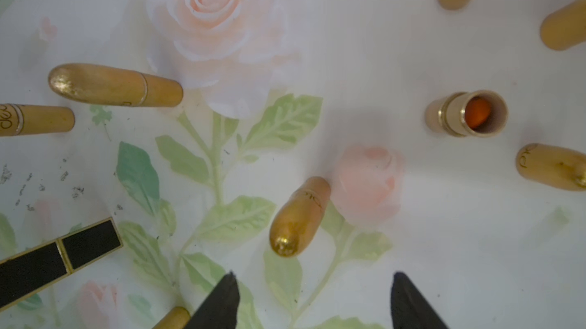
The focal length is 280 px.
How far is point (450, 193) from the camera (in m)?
0.16
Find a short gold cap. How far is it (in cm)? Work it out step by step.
Pixel: (299, 215)
Edge pixels: (284, 205), (318, 228)
Span in pixels = √((318 - 284)² + (228 - 205)²) = 41 px
True span ≈ 1.7 cm
Distance = focal length × true span / span in pixels = 280 × 1.7 / 41 = 11.6 cm
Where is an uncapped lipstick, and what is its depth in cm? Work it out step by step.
Pixel: (467, 115)
Edge pixels: (466, 92), (466, 136)
Span in pixels = 136 - 92 = 44 px
True span ≈ 1.6 cm
Distance = focal length × true span / span in pixels = 280 × 1.6 / 44 = 10.2 cm
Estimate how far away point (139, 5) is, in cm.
19.3
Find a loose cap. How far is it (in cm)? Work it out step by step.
Pixel: (560, 167)
Edge pixels: (554, 187), (565, 148)
Span in pixels = √((565 - 554)² + (187 - 148)²) = 41 px
True span ≈ 1.8 cm
Distance = focal length × true span / span in pixels = 280 × 1.8 / 41 = 12.3 cm
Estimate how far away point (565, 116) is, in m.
0.15
